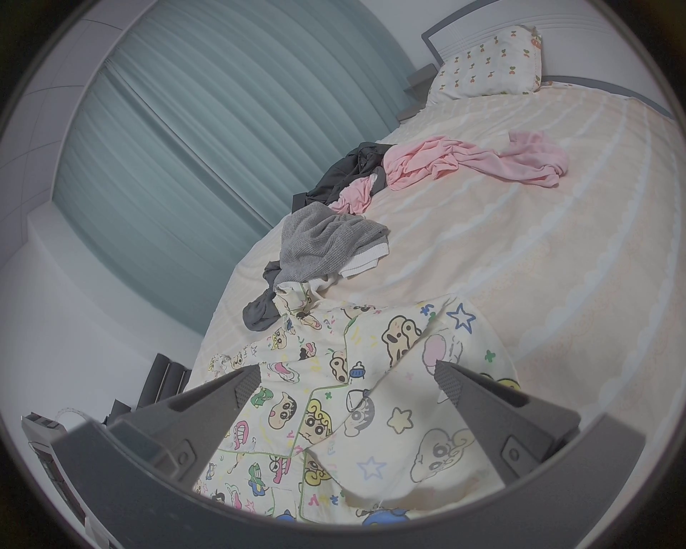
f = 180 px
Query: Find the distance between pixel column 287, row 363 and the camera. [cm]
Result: 23.6
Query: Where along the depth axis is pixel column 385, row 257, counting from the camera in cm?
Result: 27.7
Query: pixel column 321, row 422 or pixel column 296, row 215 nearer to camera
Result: pixel column 321, row 422
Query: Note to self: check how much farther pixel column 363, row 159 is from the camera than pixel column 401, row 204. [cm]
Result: 9.5
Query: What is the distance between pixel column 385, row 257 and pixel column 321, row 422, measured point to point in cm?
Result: 23.2
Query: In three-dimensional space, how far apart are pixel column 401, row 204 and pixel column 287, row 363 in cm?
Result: 34.0
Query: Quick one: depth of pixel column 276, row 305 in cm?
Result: 34.9
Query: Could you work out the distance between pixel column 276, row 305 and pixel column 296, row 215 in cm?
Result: 18.3
